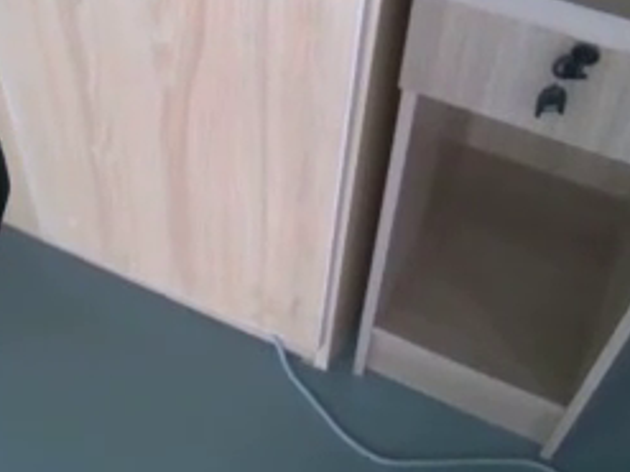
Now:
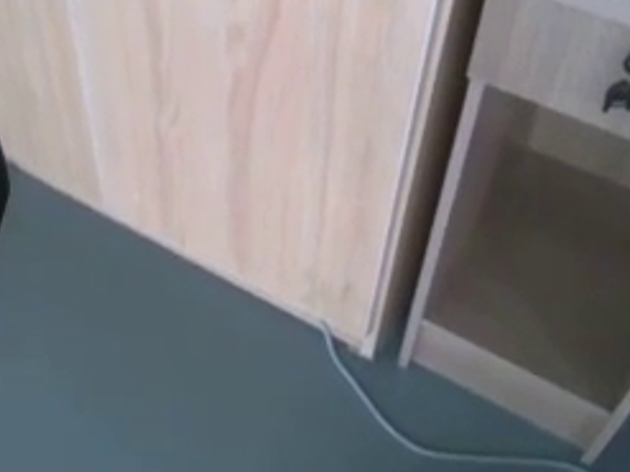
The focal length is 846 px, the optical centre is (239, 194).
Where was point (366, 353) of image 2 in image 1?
[320, 364]
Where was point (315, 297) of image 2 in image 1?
[264, 313]
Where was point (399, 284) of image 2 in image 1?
[347, 295]
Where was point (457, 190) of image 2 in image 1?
[398, 199]
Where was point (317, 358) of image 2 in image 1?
[271, 374]
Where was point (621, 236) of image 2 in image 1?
[563, 228]
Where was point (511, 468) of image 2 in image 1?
[471, 470]
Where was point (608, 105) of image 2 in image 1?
[540, 110]
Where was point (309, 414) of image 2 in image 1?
[267, 432]
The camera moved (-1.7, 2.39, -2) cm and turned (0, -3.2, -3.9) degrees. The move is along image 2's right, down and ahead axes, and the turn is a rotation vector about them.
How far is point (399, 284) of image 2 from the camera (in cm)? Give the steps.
Match in image 1: (347, 295)
Lens distortion: small
Without the rotation = (347, 295) rotated by (0, 3.2, 3.9) degrees = (388, 305)
Parallax in y = 305 - 284 = 21 px
Pixels from centre = 305 - 194 = 111 px
Depth = (focal length * move down - pixels from centre * move ahead) / parallax = (846 * 2.39 - 111 * (-2)) / 21 = (2021.94 - (-222)) / 21 = 2243.94 / 21 = 106.9 cm
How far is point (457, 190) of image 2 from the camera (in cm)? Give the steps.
Match in image 1: (398, 199)
Lens distortion: small
Without the rotation = (398, 199) rotated by (0, 3.2, 3.9) degrees = (447, 212)
Parallax in y = 212 - 190 = 22 px
Pixels from centre = 212 - 194 = 18 px
Depth = (focal length * move down - pixels from centre * move ahead) / parallax = (846 * 2.39 - 18 * (-2)) / 22 = (2021.94 - (-36)) / 22 = 2057.94 / 22 = 93.5 cm
